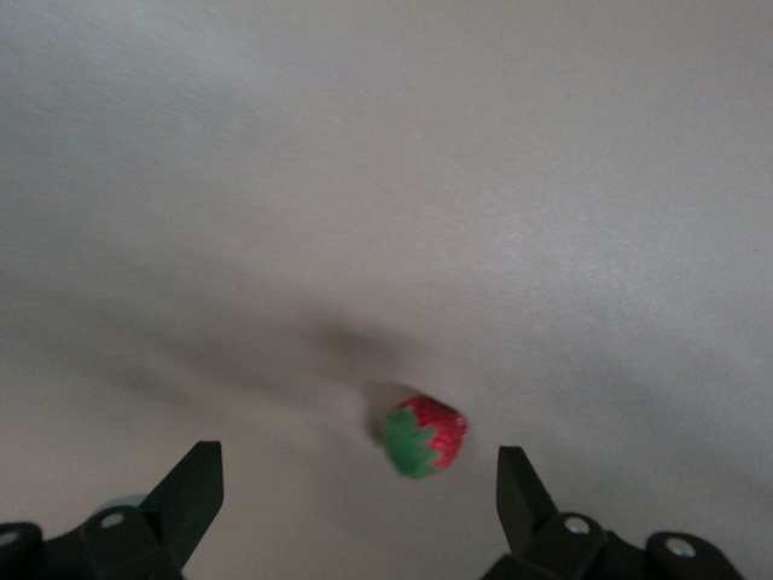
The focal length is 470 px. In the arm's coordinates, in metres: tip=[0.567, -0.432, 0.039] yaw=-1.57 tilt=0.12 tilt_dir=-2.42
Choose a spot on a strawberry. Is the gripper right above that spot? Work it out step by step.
Strawberry: pixel (425, 431)
Where the gripper would land: (359, 423)
Error right in the picture ~ 0.028 m
Error up in the picture ~ 0.000 m
Picture right, in the arm's axes = (cos(yaw), sin(yaw)) = (cos(-1.57), sin(-1.57)) = (0.001, -1.000)
Picture up, in the arm's axes = (-sin(yaw), cos(yaw)) = (1.000, 0.001)
Move = error right * picture right + error up * picture up = 0.028 * (0.001, -1.000) + 0.000 * (1.000, 0.001) = (0.000, -0.028) m
Goal = tip + move = (0.567, -0.432) + (0.000, -0.028) = (0.567, -0.460) m
Length of the move = sqrt(0.000**2 + (-0.028)**2) = 0.028 m
Lined up (within 0.02 m)? 0.028 >= 0.02, so no
